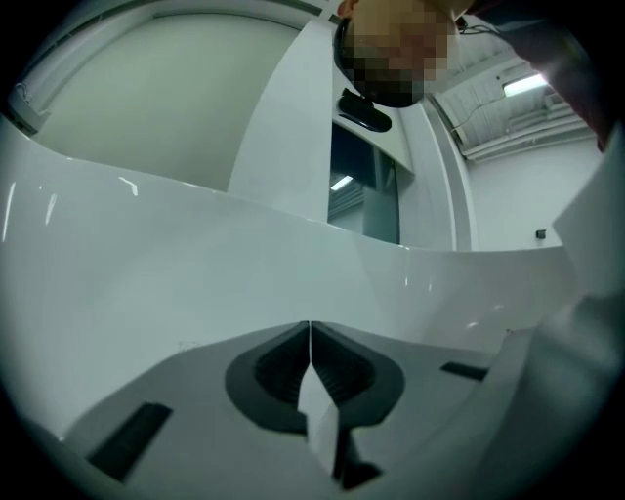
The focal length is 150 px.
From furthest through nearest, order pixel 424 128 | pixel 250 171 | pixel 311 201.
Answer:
pixel 424 128
pixel 311 201
pixel 250 171

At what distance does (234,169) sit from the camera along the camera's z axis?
0.24 metres

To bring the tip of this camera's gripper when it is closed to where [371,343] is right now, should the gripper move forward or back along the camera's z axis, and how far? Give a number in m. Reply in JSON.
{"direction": "back", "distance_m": 0.043}

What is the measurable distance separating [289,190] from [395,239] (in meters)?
0.95

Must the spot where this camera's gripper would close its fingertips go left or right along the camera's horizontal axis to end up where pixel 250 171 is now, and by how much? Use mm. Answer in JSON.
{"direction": "left", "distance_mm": 129}

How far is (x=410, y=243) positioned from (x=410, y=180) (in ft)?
1.51

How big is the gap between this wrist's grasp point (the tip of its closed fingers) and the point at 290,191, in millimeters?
255

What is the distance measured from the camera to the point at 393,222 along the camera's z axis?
1.02 meters

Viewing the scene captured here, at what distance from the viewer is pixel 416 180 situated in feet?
2.79

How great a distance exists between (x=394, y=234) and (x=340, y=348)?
110.9 centimetres

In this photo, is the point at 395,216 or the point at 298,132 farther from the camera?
the point at 395,216

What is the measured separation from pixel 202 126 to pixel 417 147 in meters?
1.27

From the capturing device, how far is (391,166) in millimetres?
1046

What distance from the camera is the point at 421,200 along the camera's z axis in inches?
32.45

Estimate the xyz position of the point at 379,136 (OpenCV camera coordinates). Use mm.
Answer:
(392, -652, 702)

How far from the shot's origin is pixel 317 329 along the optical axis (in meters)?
0.09

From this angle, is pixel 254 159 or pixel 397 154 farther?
pixel 397 154

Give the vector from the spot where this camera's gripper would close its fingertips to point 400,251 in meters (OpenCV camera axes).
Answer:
(0.195, -0.043, 0.199)

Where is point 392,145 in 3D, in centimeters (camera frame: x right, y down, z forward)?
(49.9, -63.6, 75.3)

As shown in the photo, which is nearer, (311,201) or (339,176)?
(311,201)

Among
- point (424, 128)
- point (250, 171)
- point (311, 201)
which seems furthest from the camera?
point (424, 128)

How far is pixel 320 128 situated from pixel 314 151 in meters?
0.10

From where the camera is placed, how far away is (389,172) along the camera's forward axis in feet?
3.48

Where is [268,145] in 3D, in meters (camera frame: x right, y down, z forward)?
(-0.096, -0.220, 0.276)

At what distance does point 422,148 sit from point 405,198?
0.40m

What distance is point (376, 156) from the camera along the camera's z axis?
1117 millimetres

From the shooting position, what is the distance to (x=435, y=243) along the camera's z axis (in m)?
0.74
